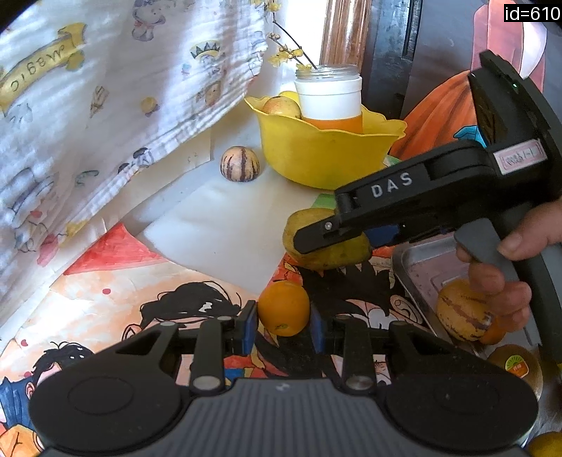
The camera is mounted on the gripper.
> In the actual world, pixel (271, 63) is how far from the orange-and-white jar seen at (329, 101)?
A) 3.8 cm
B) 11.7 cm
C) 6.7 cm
B) 11.7 cm
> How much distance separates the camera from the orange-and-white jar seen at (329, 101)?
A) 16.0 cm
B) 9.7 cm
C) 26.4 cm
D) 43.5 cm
C) 26.4 cm
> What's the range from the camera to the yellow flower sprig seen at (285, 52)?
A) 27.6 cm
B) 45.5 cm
A) 27.6 cm
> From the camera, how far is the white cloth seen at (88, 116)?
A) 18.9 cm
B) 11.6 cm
B) 11.6 cm
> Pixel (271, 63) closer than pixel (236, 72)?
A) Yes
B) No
B) No
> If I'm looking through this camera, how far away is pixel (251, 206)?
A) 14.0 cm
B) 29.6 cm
B) 29.6 cm
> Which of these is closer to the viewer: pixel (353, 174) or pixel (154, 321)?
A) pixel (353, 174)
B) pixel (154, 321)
B) pixel (154, 321)
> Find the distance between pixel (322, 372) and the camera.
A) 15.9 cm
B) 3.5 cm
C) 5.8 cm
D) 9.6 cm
A) 15.9 cm
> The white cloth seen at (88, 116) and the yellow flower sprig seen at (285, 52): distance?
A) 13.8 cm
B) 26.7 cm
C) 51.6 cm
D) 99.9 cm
B) 26.7 cm
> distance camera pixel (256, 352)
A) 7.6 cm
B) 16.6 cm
B) 16.6 cm
